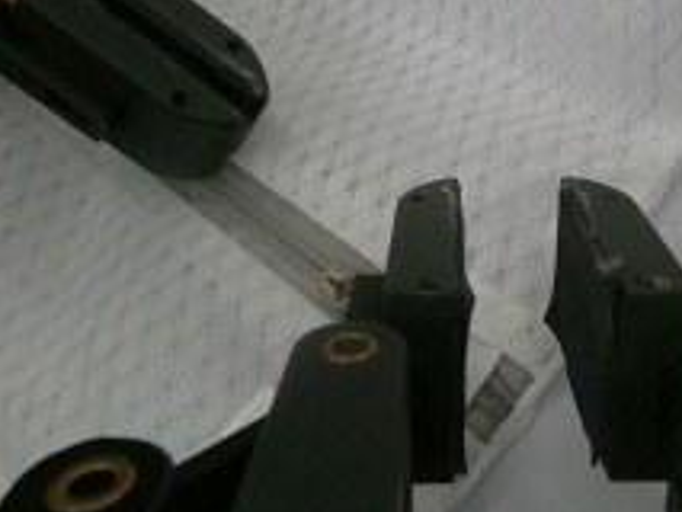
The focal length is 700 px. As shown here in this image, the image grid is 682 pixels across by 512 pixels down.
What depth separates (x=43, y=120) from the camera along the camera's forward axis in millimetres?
199

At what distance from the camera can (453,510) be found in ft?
0.401

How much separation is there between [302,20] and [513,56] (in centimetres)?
5.9

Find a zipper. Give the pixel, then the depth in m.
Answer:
(270, 225), 0.158 m

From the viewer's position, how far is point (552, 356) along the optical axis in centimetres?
11.5

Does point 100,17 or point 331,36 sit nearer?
point 100,17

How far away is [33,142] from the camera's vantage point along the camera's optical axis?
0.197 metres

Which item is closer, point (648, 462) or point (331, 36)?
point (648, 462)

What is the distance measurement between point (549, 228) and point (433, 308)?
5.2 centimetres

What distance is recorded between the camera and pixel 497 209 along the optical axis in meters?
0.127

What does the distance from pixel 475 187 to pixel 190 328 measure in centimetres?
6.8

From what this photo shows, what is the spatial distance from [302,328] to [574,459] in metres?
0.056

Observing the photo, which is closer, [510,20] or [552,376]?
[552,376]

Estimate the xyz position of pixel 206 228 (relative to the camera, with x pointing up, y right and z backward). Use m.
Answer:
(0.006, -0.029, -0.166)

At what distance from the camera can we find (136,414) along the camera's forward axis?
0.157m

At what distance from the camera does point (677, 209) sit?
0.122 meters

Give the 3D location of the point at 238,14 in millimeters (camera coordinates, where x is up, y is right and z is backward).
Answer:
(65, -27, -190)

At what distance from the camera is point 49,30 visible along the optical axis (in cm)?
12.3
